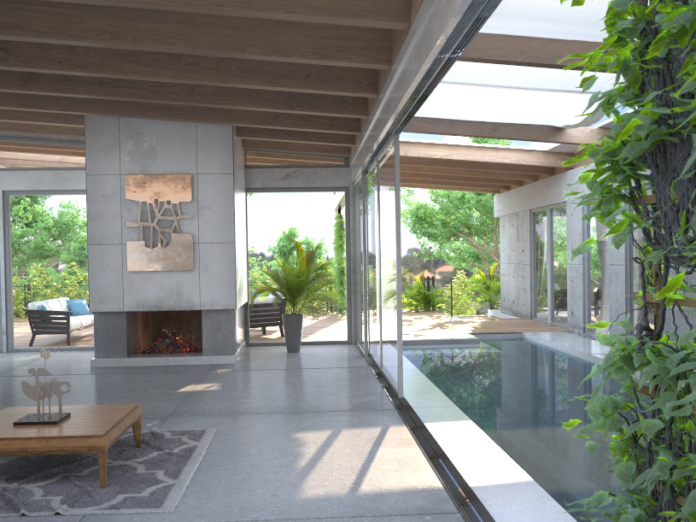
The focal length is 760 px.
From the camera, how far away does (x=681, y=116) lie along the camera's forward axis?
1578 millimetres

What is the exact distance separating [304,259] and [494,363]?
3332mm

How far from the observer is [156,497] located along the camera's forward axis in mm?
4618

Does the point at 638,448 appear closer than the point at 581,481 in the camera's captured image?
Yes

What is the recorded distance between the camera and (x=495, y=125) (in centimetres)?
1172

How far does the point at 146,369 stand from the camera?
10.3m

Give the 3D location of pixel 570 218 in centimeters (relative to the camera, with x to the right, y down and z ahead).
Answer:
(424, -81, 1443)

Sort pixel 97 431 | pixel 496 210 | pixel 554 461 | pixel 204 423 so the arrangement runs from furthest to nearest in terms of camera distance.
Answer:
1. pixel 496 210
2. pixel 204 423
3. pixel 554 461
4. pixel 97 431

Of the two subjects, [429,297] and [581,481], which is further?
[429,297]

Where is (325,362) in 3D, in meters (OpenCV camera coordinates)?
(-0.31, 1.43, 10.63)

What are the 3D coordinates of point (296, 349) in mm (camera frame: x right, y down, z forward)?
(-802, 1391, 11837)

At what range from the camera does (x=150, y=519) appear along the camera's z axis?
4.25 meters

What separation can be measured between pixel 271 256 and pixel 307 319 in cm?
122

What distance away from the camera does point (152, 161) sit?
34.9 ft

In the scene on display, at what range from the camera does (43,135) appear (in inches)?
498

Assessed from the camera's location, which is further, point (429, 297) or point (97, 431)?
point (429, 297)

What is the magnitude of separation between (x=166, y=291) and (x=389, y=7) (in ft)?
20.7

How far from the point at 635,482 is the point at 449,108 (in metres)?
8.96

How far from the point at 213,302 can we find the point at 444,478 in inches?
250

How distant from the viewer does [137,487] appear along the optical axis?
4833mm

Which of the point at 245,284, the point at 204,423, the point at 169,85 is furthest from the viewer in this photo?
the point at 245,284

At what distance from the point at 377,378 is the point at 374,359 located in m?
1.31

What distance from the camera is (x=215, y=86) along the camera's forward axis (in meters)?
8.91
